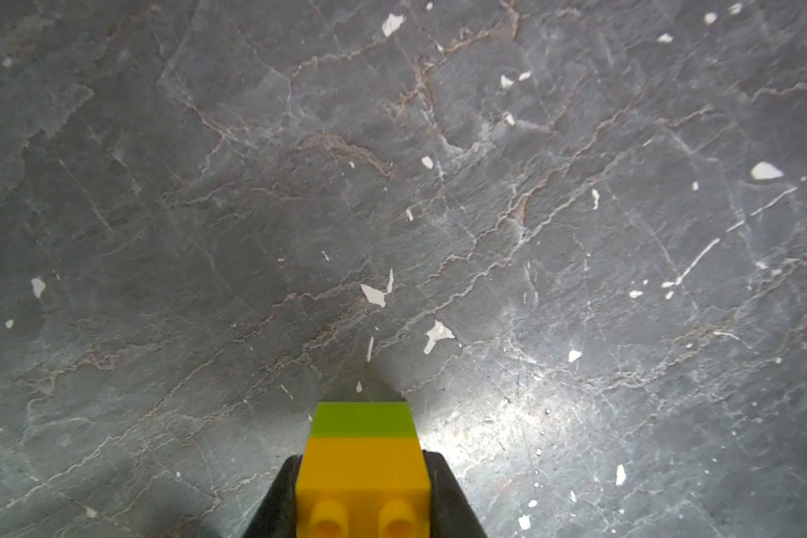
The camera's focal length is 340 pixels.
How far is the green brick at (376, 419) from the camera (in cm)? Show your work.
Actual span ≈ 2.9 cm
Endpoints: (313, 419), (412, 419)
Span in pixels = 412 − 313 = 99 px
Distance = focal length × actual span / span in pixels = 340 × 2.9 / 99 = 10.0 cm
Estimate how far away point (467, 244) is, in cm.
10.3
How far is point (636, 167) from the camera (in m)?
0.099
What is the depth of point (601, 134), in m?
0.098
